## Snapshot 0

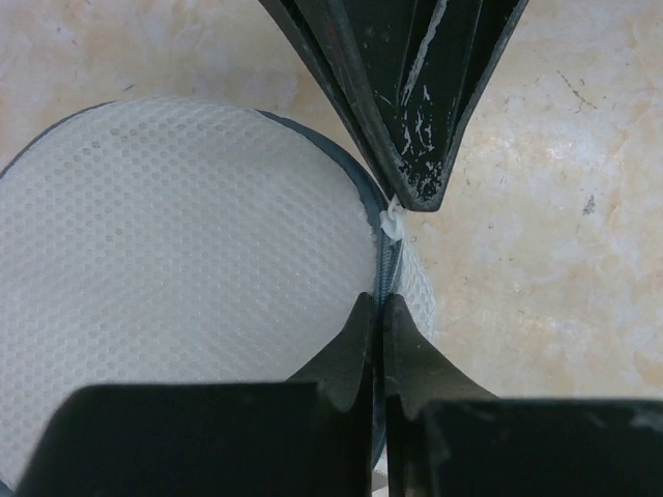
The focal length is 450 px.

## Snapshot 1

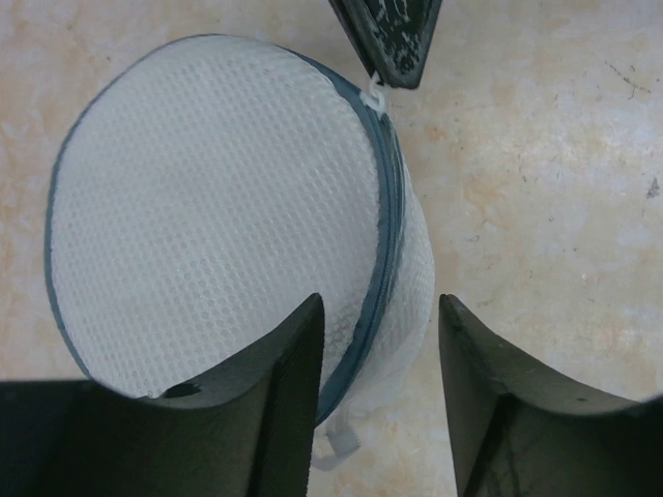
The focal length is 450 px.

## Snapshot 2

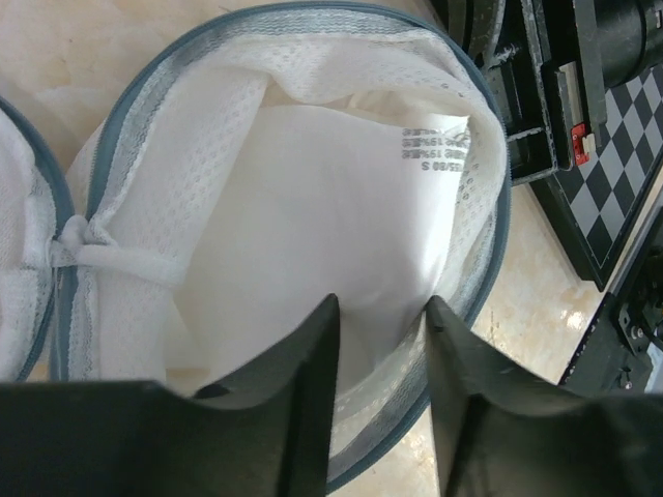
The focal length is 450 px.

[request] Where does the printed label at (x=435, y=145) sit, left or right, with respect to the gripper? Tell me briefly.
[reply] Easy: right.
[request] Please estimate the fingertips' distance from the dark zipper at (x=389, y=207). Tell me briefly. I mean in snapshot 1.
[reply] Estimated at 33 millimetres.
